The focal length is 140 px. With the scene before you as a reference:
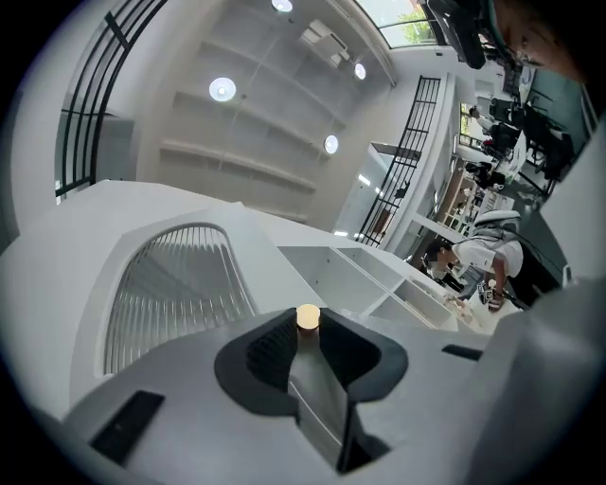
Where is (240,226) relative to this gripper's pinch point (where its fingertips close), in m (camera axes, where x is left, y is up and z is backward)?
(0.105, 0.074, -0.092)

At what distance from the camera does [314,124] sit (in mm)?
4216

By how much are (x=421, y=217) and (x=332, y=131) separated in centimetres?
439.9

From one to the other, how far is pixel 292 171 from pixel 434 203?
18.903 feet

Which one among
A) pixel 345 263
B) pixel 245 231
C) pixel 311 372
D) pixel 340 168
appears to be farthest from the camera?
pixel 340 168

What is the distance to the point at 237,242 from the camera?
0.170m

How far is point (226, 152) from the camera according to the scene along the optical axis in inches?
136.35

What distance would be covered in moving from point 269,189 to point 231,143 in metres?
1.994

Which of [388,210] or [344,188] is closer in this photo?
[388,210]

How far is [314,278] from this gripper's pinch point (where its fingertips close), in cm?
59.1

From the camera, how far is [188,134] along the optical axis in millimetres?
2622

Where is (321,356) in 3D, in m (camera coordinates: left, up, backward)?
(-0.013, -0.092, -0.094)

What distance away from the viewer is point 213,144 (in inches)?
123.91

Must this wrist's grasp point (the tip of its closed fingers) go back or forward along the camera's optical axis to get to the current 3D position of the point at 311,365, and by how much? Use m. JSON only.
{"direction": "back", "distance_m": 0.020}

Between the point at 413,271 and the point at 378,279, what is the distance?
4.984ft

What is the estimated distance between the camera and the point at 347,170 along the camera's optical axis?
5.215 m

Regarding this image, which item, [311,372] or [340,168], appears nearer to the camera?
[311,372]

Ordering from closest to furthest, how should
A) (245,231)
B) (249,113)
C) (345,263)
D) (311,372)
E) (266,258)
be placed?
(311,372) < (266,258) < (245,231) < (345,263) < (249,113)

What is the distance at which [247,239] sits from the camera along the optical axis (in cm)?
17.9

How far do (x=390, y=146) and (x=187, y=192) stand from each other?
19.303ft

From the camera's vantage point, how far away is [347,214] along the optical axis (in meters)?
5.988

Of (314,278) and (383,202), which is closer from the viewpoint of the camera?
(314,278)

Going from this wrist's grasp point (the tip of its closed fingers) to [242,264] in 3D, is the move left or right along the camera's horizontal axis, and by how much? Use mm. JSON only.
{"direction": "left", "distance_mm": 76}

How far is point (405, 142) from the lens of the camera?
11.763ft

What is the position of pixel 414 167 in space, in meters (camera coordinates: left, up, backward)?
(-3.321, 2.237, -3.457)

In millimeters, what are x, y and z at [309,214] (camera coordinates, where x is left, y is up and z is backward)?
(-186, 1201, -6532)

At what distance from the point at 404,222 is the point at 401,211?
0.308m
